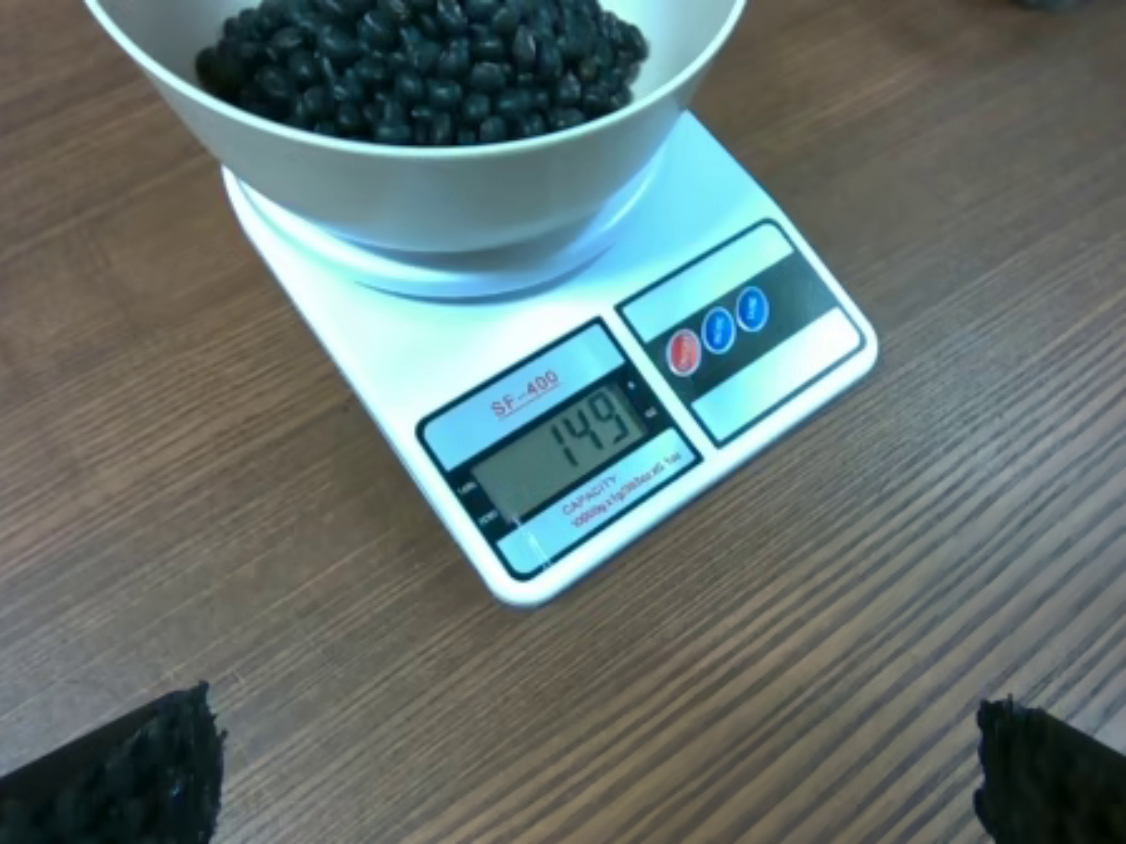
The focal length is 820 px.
The length of the display located at <551, 455> is what in meters? Answer in JSON. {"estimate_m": 0.050}
What distance is there between the bowl located at <405, 199> and the scale located at <579, 367> in meters? Answer in JSON. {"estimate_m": 0.079}
Please work out how wide the display located at <551, 455> is. Measure in meters. Answer in JSON. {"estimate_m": 0.020}
